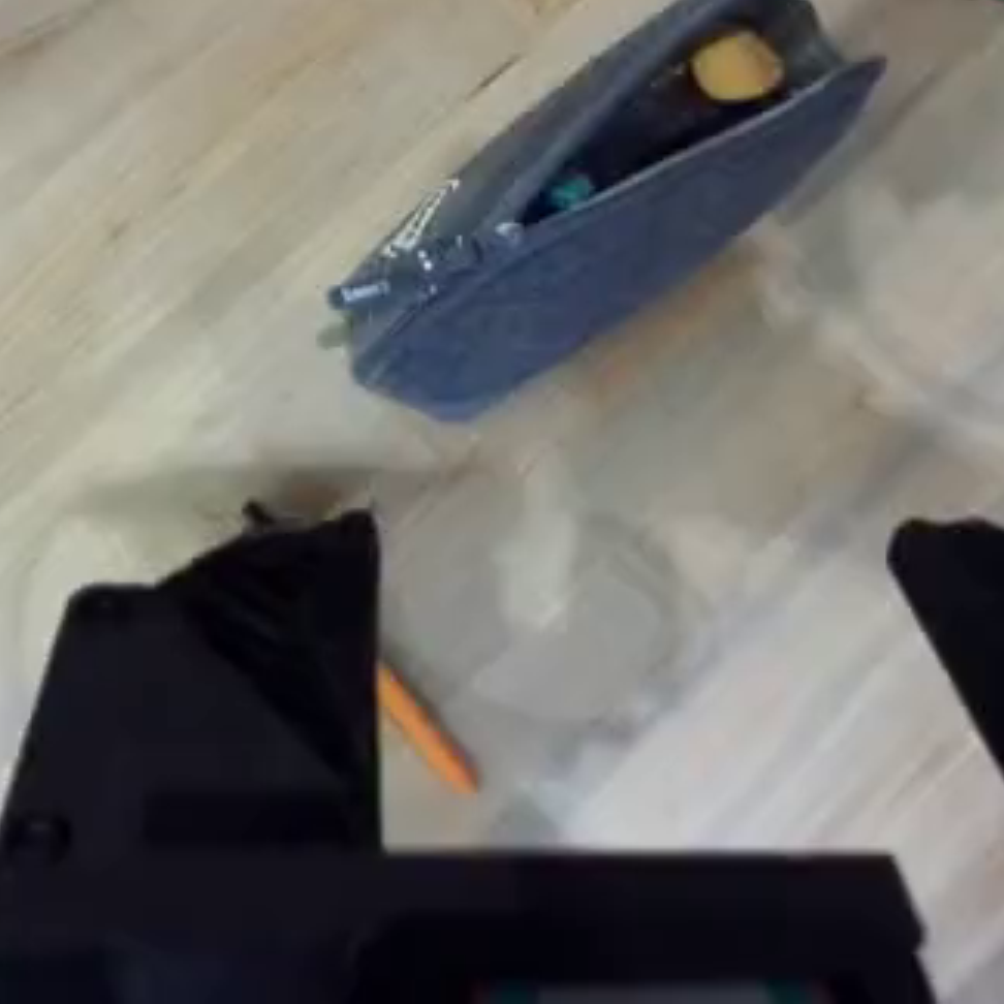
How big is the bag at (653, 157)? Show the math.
True span ≈ 24.2 cm
Edge pixels: (366, 385), (820, 26)
Span in pixels = √((820 − 366)² + (385 − 26)²) = 579 px
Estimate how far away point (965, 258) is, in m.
0.500
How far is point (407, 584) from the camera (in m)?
0.464
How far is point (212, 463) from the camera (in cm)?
46.5
